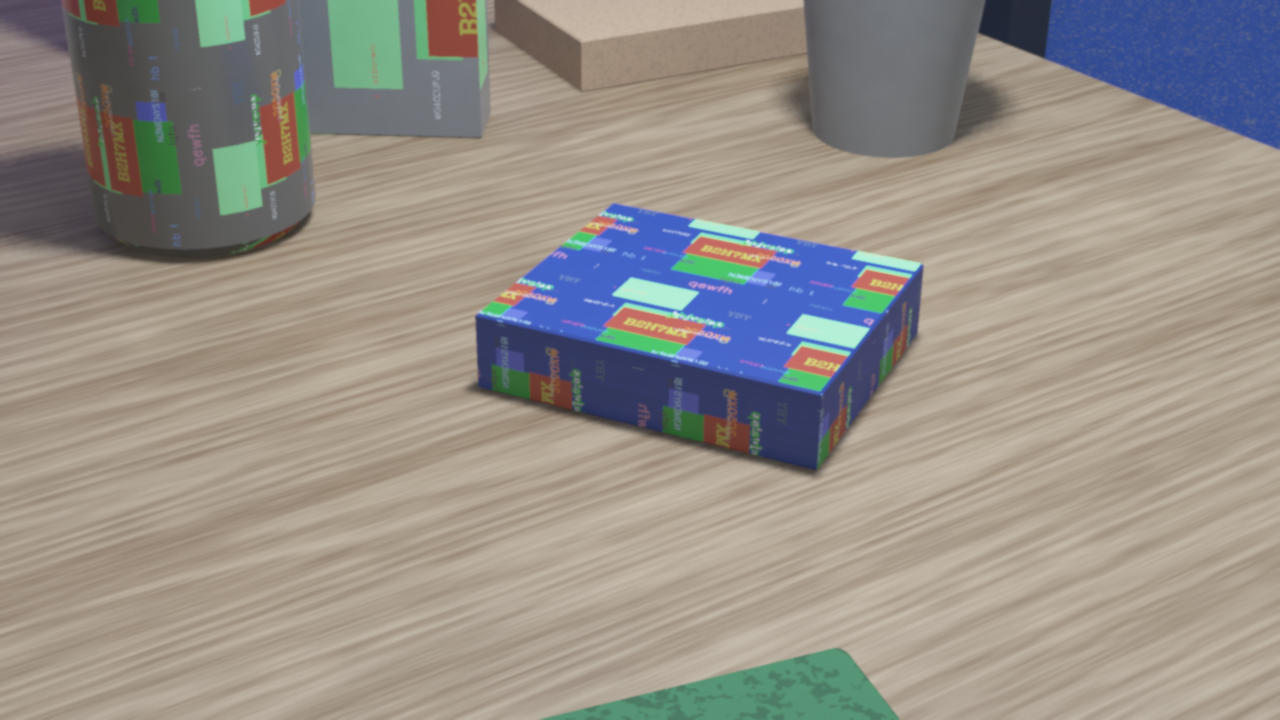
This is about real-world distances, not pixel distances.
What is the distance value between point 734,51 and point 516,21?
10.4 cm

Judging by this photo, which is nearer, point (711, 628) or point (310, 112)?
point (711, 628)

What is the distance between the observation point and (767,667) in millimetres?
390

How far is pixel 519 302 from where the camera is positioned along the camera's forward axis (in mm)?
544

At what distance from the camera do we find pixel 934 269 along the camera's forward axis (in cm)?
62.6

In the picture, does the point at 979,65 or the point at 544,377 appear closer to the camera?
the point at 544,377

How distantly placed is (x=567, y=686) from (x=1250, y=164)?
419mm

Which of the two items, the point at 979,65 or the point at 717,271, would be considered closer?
the point at 717,271

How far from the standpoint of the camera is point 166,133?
603mm

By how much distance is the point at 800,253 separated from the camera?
22.69 inches

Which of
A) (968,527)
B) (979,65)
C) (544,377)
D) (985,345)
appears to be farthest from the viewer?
(979,65)

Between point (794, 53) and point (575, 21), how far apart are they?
10.5 centimetres

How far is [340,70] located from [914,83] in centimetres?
23.0

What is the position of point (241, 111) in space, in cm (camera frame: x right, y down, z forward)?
(-13.6, -8.5, 60.8)

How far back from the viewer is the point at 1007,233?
2.144 feet

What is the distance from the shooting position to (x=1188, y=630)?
1.458ft

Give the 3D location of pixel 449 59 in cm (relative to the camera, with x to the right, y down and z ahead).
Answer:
(-7.6, -12.1, 71.7)

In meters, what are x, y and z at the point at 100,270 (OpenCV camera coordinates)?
(-0.188, -0.031, 0.622)

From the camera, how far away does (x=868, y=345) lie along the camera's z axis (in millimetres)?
530

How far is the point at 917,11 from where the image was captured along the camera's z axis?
681mm

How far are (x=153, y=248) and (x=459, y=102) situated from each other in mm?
154

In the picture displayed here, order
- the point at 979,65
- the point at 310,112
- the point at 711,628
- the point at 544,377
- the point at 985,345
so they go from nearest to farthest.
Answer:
1. the point at 711,628
2. the point at 544,377
3. the point at 985,345
4. the point at 310,112
5. the point at 979,65

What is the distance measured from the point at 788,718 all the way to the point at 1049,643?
95 millimetres
